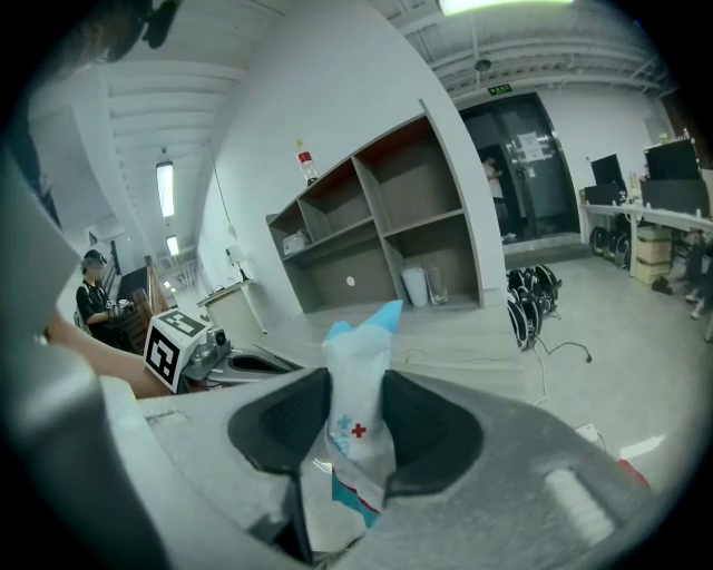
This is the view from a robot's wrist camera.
- I need to know if point (353, 404) is closer than 4cm to the camera. (Y/N)
- N
- Find the distance between point (370, 247) and the camera. Roughly is fine. Tell me briefly.
- That's 70cm.
- So how far away from us is the small packet near (358, 383) in this picture? Roughly is fine. Tell me briefly.
- Around 9cm.
- How far does point (224, 234) sit from the small packet near (358, 383)? Roughly is fine. Tell me briefly.
- About 225cm, straight-line.
- Compare the depth of point (266, 218) and point (318, 163); which is closer to the camera? Tell me briefly.
- Point (318, 163) is closer.
- From the camera, how far is point (224, 234)? Roughly is fine. Tell me briefly.
- Roughly 158cm.
- Could you estimate how far point (378, 300) is from the camera? Roughly is fine. Tell me briefly.
- Looks like 78cm.
- What's the z-distance of point (371, 254) from the camera? Roughly is fine. Tell me briefly.
- The camera is 71cm from point (371, 254).
